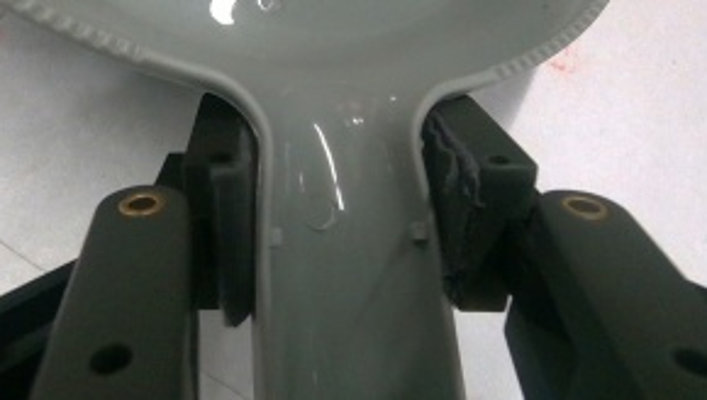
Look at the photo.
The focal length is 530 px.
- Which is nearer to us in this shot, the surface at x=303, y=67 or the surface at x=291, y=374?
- The surface at x=291, y=374.
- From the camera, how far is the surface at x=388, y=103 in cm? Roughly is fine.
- 10 centimetres.
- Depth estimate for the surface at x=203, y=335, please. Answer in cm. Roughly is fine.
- 11 centimetres.
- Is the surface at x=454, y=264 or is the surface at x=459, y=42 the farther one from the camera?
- The surface at x=459, y=42.
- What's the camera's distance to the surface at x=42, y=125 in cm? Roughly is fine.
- 10 centimetres.
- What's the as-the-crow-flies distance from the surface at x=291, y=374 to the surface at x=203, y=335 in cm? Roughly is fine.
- 3 centimetres.
